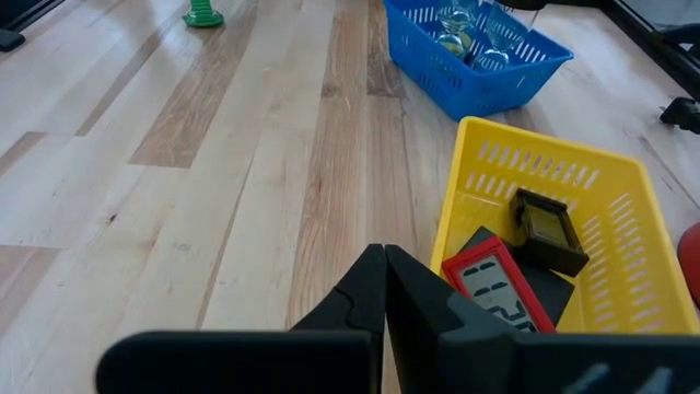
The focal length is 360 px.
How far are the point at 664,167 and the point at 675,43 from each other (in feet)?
0.816

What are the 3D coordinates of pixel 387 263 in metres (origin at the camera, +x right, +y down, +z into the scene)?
(0.010, 0.016, 0.091)

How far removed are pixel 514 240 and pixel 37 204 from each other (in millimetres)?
313

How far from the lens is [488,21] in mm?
333

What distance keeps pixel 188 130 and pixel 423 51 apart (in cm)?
21.9

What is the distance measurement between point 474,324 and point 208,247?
0.636 feet

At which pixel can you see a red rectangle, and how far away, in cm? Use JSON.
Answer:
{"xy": [492, 282], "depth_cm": 18.7}

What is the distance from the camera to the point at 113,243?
0.713 feet

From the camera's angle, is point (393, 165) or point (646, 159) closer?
point (393, 165)

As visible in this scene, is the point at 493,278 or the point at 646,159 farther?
the point at 646,159

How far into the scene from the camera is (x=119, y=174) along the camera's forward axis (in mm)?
254

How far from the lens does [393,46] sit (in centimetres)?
37.4

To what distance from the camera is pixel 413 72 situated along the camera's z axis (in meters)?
0.357

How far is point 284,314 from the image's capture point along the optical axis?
0.196 metres

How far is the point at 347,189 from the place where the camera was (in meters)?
0.261

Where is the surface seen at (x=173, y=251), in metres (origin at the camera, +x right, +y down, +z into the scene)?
(-0.108, 0.031, 0.217)

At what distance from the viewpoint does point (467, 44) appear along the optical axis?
1.124 ft

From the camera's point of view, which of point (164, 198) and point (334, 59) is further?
point (334, 59)
